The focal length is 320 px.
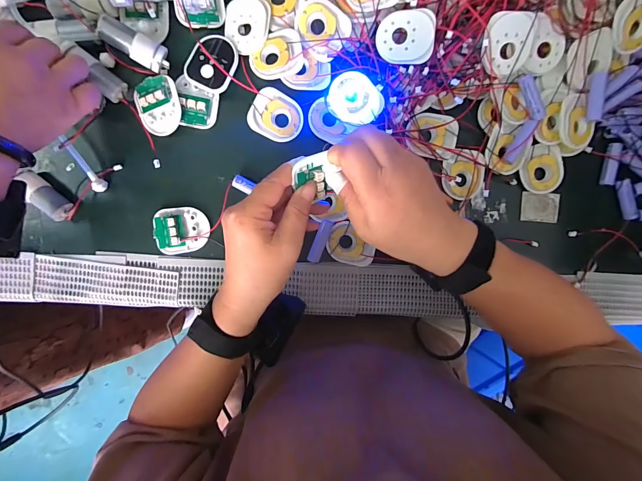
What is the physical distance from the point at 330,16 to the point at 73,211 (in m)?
0.338

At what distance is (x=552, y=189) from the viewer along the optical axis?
1.234ft

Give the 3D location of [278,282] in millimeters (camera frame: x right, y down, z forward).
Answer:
(-34, 34, 256)

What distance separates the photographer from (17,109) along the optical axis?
0.246m

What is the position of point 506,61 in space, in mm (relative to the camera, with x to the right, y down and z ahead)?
(193, -186, 336)

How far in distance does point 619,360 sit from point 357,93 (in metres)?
0.331

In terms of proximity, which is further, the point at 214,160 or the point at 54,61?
the point at 214,160

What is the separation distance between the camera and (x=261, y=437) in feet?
0.855

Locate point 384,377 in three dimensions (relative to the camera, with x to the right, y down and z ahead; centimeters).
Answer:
(5.9, 12.7, 30.1)

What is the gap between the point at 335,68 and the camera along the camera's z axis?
0.358 m

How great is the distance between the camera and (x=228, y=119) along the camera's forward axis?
353 millimetres

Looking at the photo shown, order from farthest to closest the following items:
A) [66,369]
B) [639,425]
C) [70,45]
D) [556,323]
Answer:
[66,369] → [70,45] → [556,323] → [639,425]

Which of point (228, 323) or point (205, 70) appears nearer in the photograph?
point (228, 323)

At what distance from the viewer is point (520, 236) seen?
39.0cm

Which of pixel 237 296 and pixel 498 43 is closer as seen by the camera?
pixel 237 296

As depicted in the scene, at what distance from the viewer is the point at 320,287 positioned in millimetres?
372

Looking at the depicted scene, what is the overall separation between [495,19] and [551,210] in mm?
221

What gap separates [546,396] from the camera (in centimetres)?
26.5

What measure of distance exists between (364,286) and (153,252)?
9.42 inches

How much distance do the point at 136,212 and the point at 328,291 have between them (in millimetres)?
230

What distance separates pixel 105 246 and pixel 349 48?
1.127 ft

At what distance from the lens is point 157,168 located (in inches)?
13.64

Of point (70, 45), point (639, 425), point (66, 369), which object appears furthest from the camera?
point (66, 369)
